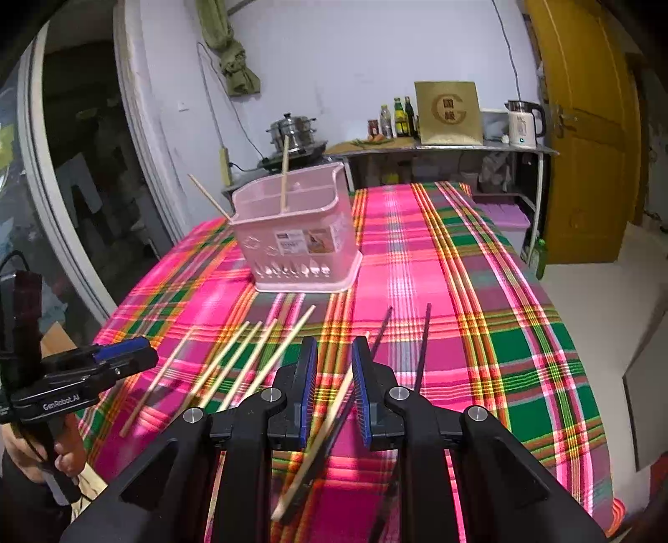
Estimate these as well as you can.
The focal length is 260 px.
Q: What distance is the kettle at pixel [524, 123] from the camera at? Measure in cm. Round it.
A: ~75 centimetres.
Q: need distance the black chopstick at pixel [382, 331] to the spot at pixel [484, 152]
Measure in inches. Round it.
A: ~55 inches.
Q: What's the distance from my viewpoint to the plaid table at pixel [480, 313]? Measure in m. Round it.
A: ~0.23 metres.
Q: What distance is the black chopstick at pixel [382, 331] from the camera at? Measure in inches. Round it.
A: ~10 inches.
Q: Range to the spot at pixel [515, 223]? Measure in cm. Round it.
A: ~106 centimetres.
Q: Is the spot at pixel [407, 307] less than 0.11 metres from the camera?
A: No.
